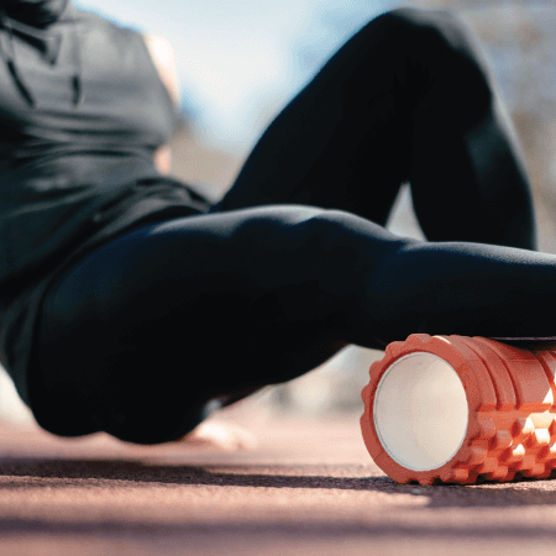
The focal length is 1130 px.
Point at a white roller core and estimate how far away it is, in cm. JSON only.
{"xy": [420, 412], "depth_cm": 112.1}
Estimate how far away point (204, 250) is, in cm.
112.3
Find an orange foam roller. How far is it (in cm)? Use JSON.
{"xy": [508, 410], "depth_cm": 103.0}
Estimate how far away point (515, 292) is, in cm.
101.2
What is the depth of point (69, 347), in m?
1.213
